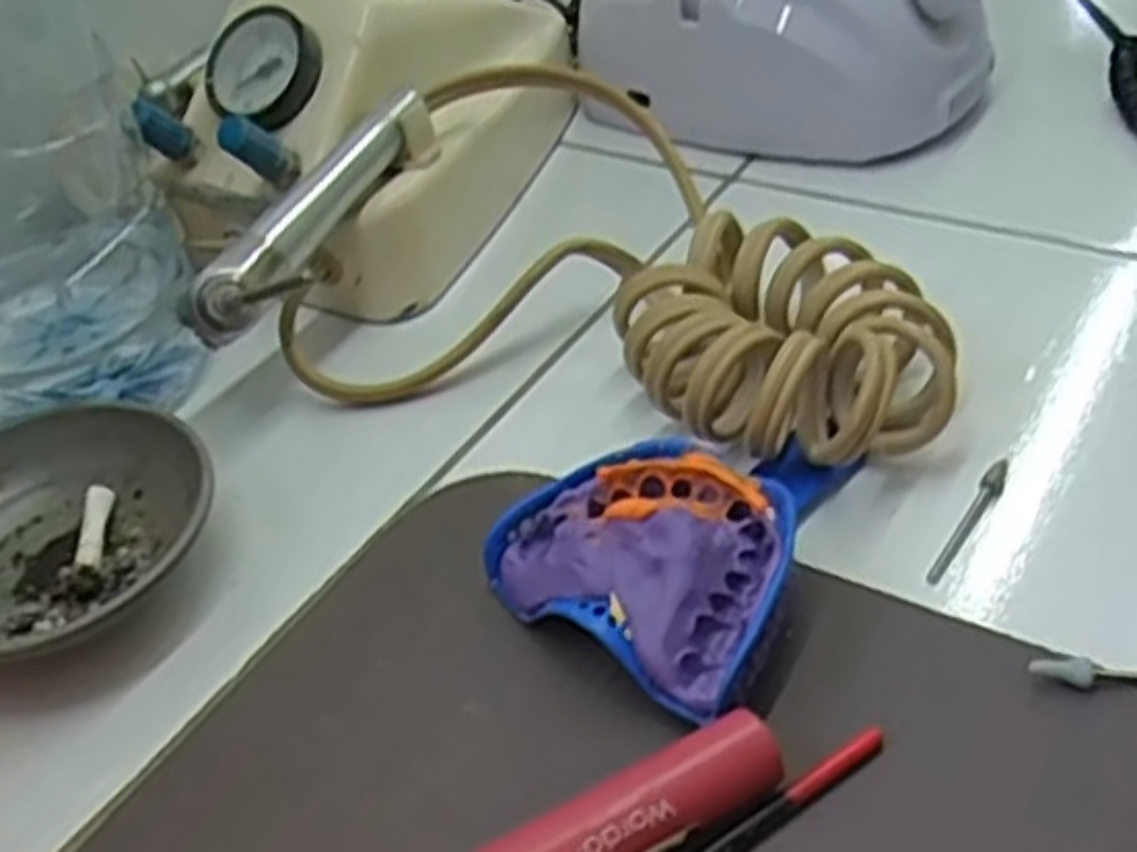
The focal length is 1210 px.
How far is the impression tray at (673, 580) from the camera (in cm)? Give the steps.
Edges: (791, 442), (660, 706)
Physical size: about 7.2 cm
Size in the image = sqrt((791 - 660)^2 + (706 - 442)^2) = 295 px
Depth = focal length * physical size / size in the image = 1210 * 7.2 / 295 = 29.5 cm
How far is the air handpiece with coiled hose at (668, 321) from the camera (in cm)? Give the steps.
Edges: (195, 276), (955, 370)
Physical size: about 22.9 cm
Size in the image = sqrt((955 - 195)^2 + (370 - 276)^2) = 766 px
Depth = focal length * physical size / size in the image = 1210 * 22.9 / 766 = 36.2 cm
